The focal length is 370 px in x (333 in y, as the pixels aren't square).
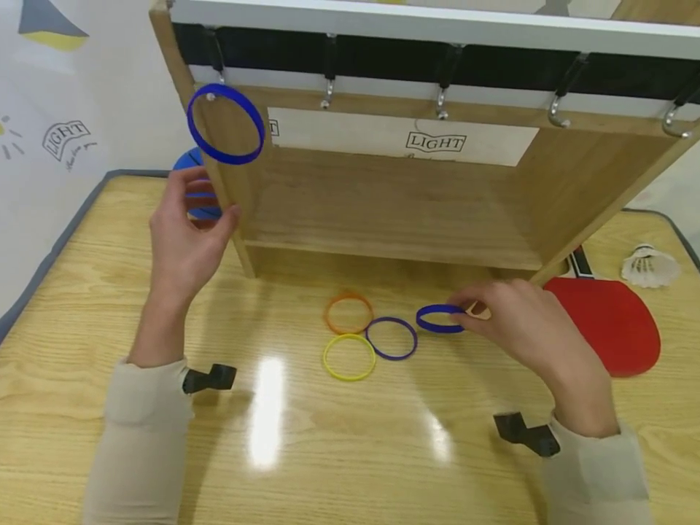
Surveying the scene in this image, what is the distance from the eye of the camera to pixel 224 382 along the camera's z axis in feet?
1.214

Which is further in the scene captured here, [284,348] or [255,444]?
[284,348]

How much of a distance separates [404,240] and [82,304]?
0.453 metres

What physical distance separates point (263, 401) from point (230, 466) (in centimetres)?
7.9

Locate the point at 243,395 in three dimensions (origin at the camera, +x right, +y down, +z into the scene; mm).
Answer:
(-130, 180, 439)

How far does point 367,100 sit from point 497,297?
0.741 feet

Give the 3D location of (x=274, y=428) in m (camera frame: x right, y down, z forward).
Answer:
(-0.088, 0.214, 0.420)

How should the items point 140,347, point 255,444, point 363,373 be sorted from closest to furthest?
point 140,347
point 255,444
point 363,373

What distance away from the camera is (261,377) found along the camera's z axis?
0.450 meters

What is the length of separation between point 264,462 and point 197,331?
0.656 ft

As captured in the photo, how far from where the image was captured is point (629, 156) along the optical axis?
33.9 cm

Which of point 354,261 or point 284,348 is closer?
point 284,348

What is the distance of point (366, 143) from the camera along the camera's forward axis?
1.929ft

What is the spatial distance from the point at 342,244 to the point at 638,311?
16.21 inches

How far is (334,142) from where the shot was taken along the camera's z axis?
59.3cm

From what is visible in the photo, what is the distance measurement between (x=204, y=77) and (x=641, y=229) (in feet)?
2.334

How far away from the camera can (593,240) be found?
2.007ft

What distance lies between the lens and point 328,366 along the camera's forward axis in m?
0.466

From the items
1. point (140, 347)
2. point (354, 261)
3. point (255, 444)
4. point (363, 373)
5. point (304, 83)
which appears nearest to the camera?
point (304, 83)

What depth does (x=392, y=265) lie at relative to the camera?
568 millimetres

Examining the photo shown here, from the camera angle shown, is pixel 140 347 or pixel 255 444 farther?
pixel 255 444

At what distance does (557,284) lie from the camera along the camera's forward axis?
52.8 cm

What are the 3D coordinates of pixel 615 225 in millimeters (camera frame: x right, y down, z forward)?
(449, -70, 642)
